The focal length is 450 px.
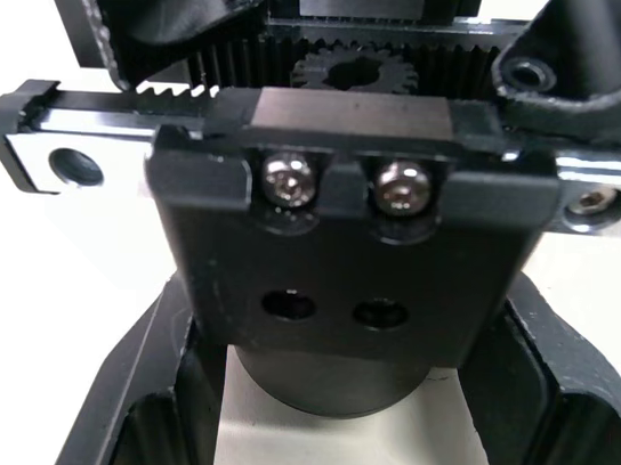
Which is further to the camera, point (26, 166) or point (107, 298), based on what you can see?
point (107, 298)

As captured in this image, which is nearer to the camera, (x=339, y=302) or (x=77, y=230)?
(x=339, y=302)

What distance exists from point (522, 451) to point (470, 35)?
59mm

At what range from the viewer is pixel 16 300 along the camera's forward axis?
10.5cm

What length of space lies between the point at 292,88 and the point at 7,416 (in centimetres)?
8.5

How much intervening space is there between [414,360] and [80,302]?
80 mm

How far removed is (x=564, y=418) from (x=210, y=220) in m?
0.052

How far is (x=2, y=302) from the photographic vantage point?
10.4 cm

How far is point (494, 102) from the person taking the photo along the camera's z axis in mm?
55

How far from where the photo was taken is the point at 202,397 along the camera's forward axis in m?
0.068

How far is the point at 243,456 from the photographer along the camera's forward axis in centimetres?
8.4

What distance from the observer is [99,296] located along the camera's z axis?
105 mm

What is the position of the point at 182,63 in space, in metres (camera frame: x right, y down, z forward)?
(-0.019, -0.025, 0.065)

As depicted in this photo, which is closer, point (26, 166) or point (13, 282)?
point (26, 166)

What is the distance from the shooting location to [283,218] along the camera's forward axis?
4.8 cm

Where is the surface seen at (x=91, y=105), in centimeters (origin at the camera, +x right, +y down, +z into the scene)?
(-2.9, -1.7, 5.8)

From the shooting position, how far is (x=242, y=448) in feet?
0.278

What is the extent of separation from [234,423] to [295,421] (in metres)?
0.012

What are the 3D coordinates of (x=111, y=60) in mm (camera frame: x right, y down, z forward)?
(-25, -21, 55)

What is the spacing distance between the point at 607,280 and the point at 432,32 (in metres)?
0.082

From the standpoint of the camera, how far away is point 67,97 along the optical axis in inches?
2.37
